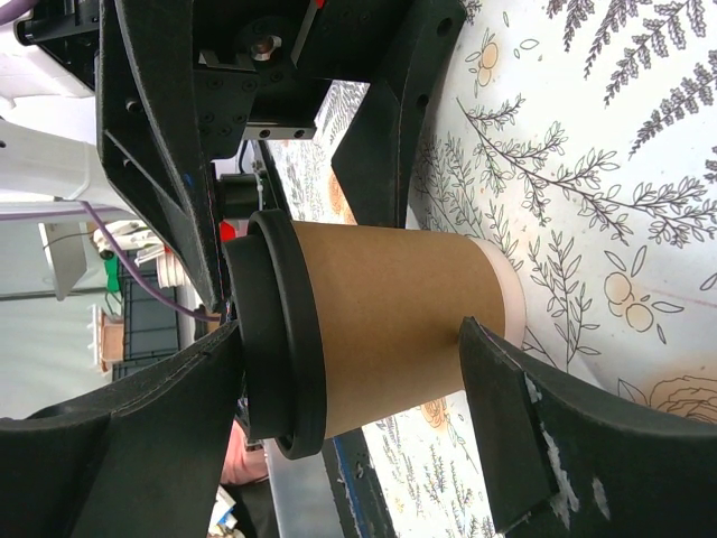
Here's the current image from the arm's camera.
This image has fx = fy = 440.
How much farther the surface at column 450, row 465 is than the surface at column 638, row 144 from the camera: 10 centimeters.
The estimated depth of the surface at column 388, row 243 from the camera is 15 centimeters.
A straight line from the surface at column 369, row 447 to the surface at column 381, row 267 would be 23 centimeters long.
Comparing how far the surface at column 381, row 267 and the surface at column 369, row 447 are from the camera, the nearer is the surface at column 381, row 267.
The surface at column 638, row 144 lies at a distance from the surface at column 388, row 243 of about 8 centimeters.
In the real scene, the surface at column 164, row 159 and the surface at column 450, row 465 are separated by 20 centimeters, point to point.
